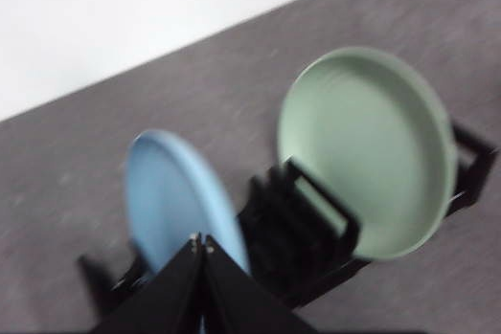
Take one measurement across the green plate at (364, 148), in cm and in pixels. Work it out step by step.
True span ≈ 19.9 cm
Edge pixels: (308, 65), (437, 228)
Span in pixels = √((437 - 308)² + (228 - 65)²) = 208 px
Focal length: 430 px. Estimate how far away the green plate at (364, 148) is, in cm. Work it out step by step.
Distance from the camera = focal length · true span / span in pixels = 430 · 19.9 / 208 = 41.1 cm
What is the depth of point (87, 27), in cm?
71.4
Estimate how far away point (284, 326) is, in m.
0.080
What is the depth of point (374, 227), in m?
0.429
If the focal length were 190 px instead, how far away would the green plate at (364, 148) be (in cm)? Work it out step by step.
Distance from the camera = focal length · true span / span in pixels = 190 · 19.9 / 208 = 18.2 cm
